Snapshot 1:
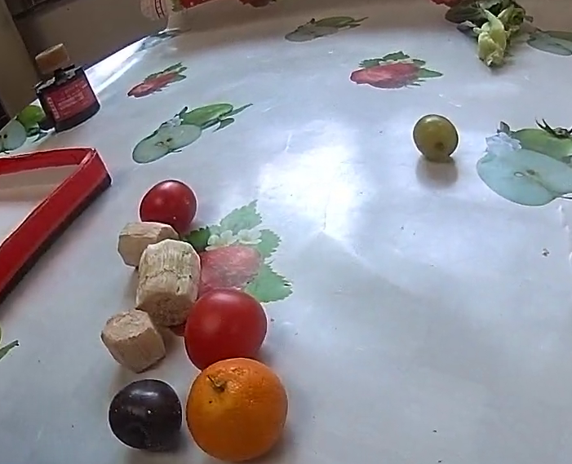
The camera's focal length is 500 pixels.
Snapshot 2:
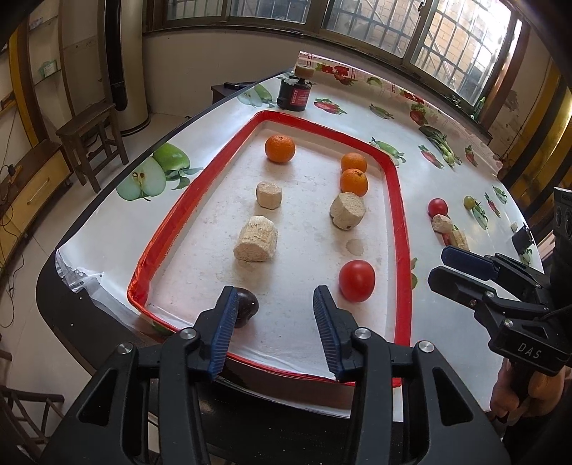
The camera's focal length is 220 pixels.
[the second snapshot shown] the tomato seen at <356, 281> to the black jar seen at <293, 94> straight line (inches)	13.6
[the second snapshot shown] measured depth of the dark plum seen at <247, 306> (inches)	5.4
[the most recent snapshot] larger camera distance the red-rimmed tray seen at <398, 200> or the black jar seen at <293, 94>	black jar
